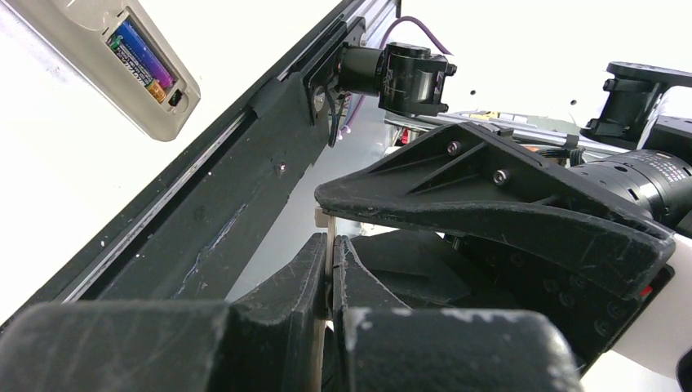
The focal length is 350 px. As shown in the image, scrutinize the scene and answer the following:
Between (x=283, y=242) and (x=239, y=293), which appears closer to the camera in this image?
(x=239, y=293)

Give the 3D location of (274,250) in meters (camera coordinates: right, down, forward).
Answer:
(-0.089, 0.064, 0.455)

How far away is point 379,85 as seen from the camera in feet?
1.530

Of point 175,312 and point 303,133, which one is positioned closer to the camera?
point 175,312

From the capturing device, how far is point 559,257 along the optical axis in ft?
0.417

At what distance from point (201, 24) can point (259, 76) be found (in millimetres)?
87

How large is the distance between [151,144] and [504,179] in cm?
21.9

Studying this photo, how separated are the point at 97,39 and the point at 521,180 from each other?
0.205 m

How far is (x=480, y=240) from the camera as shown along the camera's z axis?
0.173m

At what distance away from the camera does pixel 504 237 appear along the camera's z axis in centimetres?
13.5

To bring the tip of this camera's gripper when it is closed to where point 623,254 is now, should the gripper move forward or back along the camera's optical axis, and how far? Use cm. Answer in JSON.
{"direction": "back", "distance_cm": 3.6}

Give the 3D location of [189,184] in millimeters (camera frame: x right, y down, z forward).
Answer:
(-125, -13, 286)

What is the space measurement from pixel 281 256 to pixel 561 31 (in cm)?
61.3

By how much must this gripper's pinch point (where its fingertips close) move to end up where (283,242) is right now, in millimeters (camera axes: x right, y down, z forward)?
(-76, 39, 325)

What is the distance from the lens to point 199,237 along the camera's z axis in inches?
12.14

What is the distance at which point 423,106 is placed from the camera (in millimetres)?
440

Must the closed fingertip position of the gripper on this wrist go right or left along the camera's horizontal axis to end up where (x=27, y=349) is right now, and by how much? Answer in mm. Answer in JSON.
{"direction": "left", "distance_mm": 23}

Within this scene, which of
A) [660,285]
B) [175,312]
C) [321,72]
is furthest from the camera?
[321,72]

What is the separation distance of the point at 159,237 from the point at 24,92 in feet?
0.426

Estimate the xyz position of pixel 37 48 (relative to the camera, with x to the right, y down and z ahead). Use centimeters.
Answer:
(-14.4, -7.1, 16.4)

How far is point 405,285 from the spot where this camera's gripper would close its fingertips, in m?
0.041

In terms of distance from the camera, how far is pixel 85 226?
0.682ft

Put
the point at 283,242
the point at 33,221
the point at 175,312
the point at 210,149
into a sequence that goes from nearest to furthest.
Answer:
the point at 175,312 → the point at 33,221 → the point at 210,149 → the point at 283,242

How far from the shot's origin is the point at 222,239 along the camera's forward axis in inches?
13.24

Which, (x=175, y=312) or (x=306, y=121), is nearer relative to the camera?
(x=175, y=312)

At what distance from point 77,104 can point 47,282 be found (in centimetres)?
10.1

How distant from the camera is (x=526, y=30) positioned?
0.635 metres
